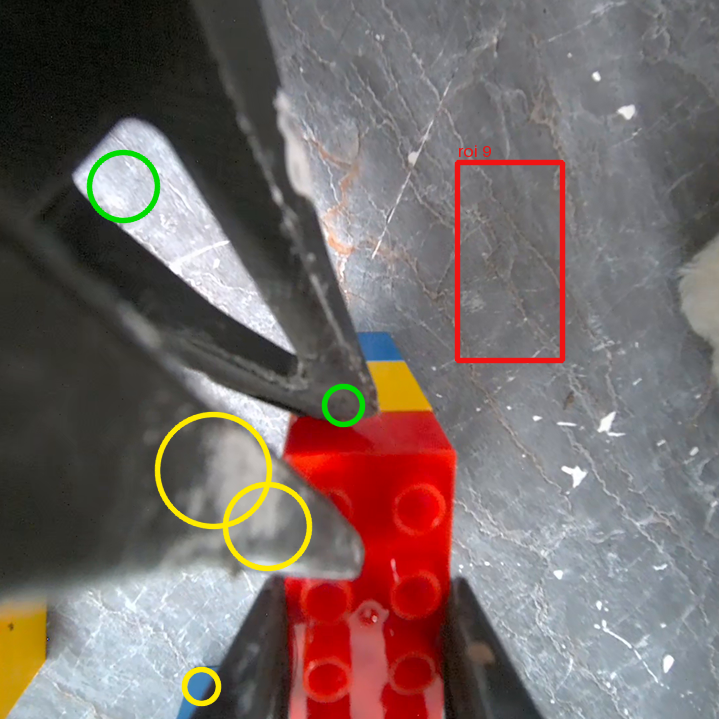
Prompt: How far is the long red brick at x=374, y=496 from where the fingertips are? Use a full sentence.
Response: Measured at the fingertips, my distance to the long red brick at x=374, y=496 is 32 mm.

